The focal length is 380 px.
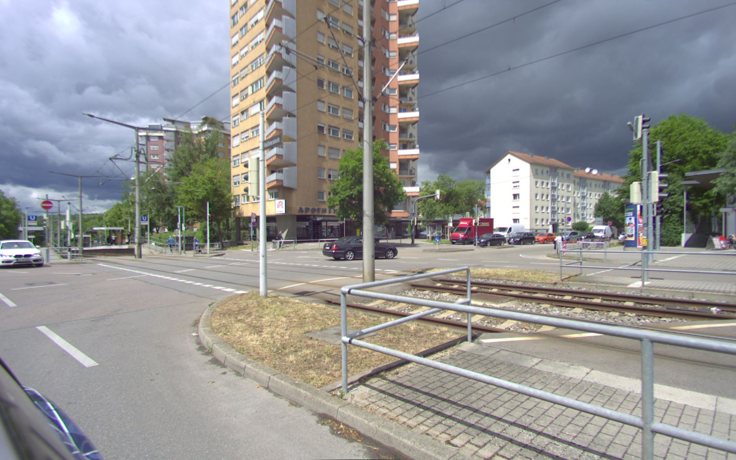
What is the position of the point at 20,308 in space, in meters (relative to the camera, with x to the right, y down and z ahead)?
(-7.26, 1.64, 8.12)

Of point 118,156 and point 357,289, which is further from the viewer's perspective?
point 118,156

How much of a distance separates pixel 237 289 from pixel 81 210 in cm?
4945

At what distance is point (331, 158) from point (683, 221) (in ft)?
124

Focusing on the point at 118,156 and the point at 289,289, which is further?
the point at 118,156

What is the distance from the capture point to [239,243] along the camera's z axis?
53.0 m

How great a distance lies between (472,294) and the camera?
1000 cm

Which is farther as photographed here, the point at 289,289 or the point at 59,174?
the point at 59,174

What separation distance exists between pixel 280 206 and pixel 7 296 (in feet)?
109

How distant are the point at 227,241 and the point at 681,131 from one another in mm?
63080

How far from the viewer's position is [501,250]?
121 feet

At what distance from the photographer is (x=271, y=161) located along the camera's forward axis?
4403cm

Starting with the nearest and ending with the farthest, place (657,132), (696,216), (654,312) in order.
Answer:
1. (654,312)
2. (696,216)
3. (657,132)

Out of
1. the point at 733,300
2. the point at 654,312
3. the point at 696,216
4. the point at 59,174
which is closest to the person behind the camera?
the point at 654,312

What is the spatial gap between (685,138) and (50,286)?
5404 centimetres

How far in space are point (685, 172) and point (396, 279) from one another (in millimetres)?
42196

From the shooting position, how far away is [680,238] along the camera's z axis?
36.0 metres

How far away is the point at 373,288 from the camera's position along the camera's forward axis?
33.7 ft

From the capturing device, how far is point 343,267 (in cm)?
1765

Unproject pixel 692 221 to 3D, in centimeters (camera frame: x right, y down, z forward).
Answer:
(3132, -68, 3634)

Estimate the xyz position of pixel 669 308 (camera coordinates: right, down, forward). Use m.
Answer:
(6.48, 1.64, 8.07)

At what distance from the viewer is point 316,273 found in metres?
15.0

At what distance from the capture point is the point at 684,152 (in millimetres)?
39465
